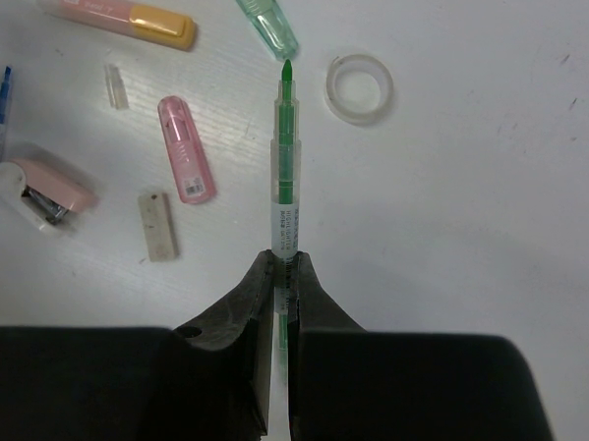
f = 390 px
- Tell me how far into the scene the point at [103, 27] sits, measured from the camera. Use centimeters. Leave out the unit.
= 29.6
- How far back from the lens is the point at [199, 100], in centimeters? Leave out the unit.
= 30.6
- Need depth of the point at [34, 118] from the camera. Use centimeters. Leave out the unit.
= 30.5
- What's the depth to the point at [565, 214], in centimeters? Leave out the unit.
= 32.1
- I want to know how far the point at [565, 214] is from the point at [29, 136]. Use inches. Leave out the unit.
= 17.6
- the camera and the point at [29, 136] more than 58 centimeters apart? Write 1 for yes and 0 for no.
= 0
